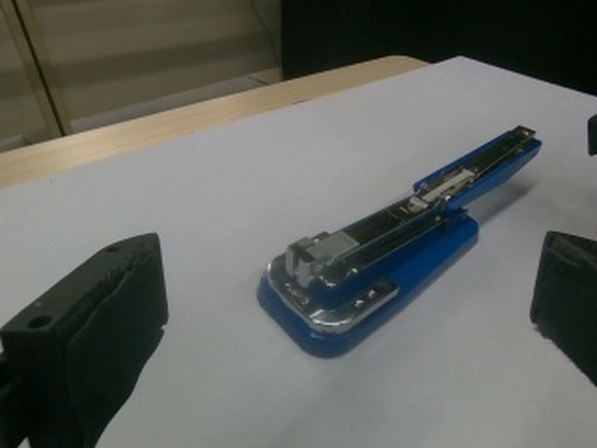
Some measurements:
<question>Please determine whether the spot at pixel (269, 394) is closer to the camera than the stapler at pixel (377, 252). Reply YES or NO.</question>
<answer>YES.</answer>
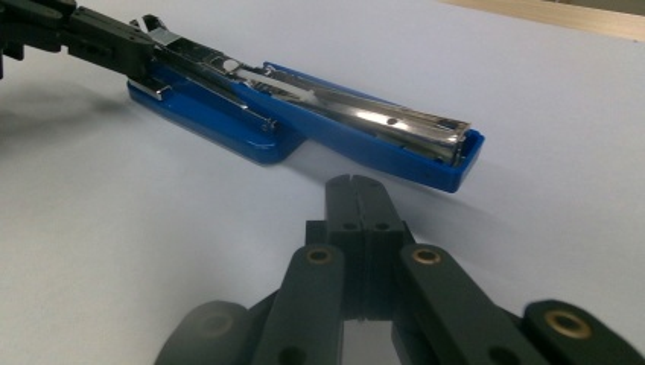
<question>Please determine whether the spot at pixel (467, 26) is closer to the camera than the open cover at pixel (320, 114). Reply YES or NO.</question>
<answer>NO.</answer>
